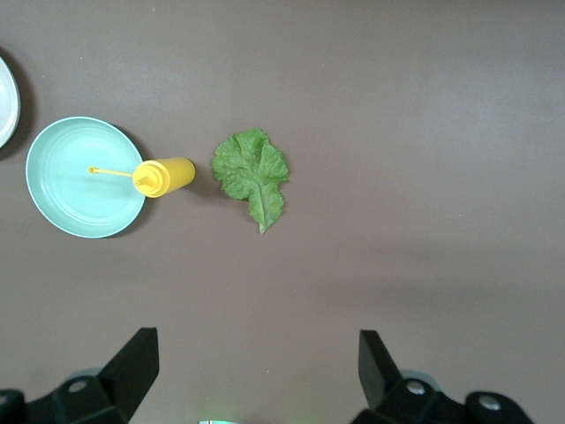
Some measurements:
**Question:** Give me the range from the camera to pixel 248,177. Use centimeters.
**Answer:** It's 56.2 cm away.

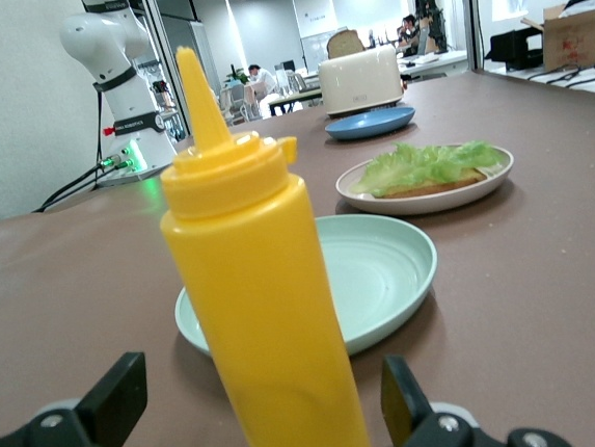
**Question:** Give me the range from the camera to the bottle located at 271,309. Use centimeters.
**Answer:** It's 11.5 cm away.

